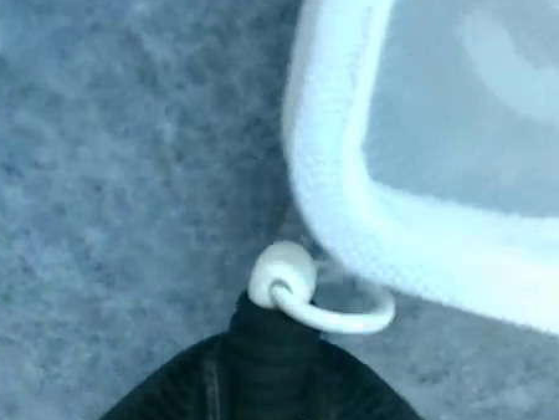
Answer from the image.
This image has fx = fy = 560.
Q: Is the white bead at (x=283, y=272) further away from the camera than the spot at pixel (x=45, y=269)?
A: No
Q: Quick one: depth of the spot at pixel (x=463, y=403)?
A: ~4.9 inches
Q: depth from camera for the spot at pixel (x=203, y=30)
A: ~4.2 inches
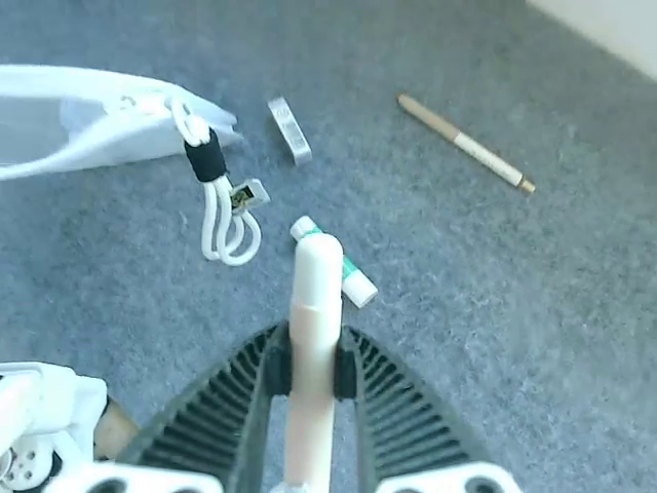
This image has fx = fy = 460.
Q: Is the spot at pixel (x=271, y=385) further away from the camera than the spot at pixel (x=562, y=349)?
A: No
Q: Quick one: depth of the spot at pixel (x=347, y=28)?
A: ~17.6 inches
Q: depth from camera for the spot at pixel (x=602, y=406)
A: ~12.7 inches
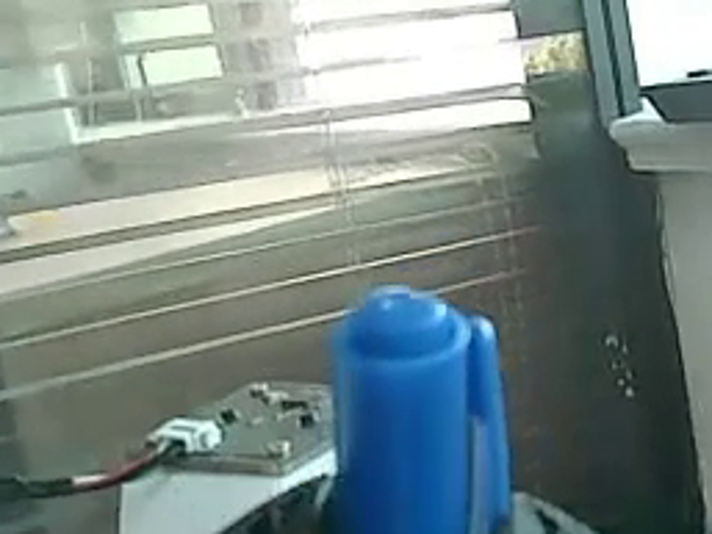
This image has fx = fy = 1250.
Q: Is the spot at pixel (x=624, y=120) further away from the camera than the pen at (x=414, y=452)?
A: Yes
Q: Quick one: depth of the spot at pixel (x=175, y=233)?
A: ~26.8 inches
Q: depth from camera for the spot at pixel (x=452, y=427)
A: ~4.6 inches
